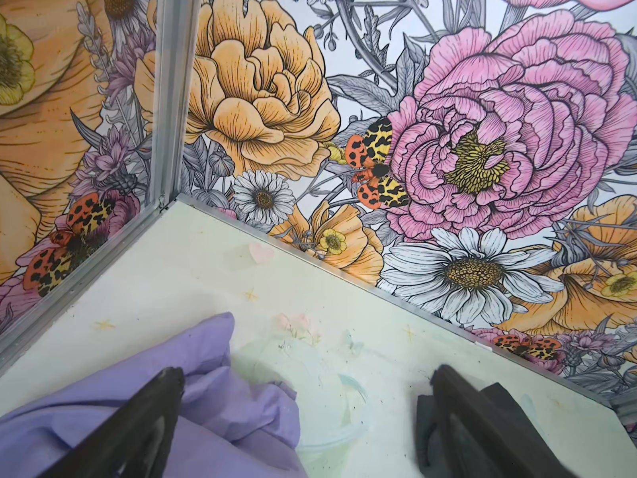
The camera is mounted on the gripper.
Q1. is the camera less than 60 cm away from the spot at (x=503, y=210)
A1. yes

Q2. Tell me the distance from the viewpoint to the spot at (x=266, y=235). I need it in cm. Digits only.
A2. 58.2

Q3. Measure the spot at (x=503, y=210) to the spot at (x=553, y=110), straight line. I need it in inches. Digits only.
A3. 6.1

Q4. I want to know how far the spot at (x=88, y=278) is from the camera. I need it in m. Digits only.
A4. 0.372

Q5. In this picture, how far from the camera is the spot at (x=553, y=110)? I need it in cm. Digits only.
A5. 38.3

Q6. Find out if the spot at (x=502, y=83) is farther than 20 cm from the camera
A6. yes

